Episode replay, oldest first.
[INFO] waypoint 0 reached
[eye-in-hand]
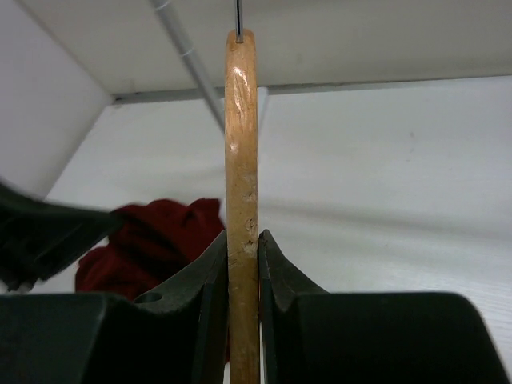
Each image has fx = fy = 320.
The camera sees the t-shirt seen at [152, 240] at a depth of 36.5 centimeters.
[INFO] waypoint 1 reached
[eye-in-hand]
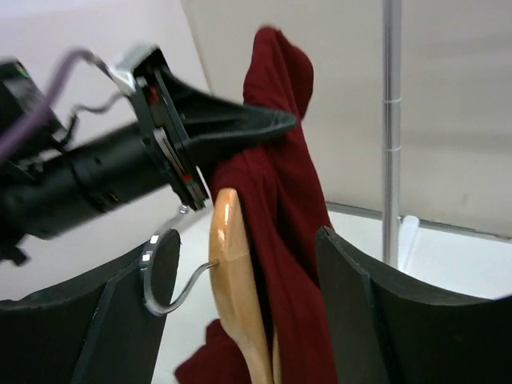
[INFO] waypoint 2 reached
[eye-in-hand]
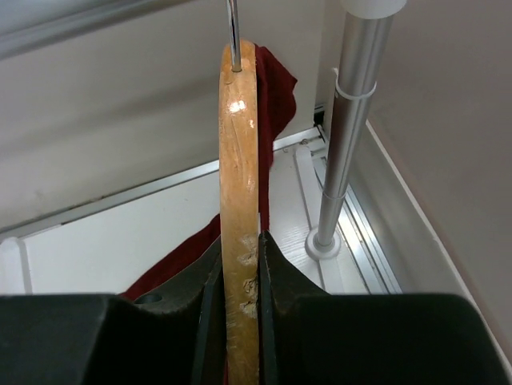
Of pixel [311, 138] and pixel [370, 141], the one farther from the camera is pixel [311, 138].
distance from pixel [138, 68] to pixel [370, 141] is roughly 33.7 centimeters
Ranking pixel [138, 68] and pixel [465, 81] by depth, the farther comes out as pixel [138, 68].
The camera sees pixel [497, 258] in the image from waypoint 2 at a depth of 29.5 centimeters.
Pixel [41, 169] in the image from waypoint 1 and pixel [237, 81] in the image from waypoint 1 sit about 68.6 centimeters from each other.
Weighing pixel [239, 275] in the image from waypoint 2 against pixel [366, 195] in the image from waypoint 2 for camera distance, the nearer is pixel [239, 275] in the image from waypoint 2.
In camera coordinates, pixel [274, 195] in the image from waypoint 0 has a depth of 56.6 centimeters.
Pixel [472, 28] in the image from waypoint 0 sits 50.7 centimeters from the camera.
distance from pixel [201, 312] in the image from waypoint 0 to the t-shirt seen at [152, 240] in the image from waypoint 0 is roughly 31.5 centimeters
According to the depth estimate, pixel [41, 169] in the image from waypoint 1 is 22.8 centimeters from the camera.
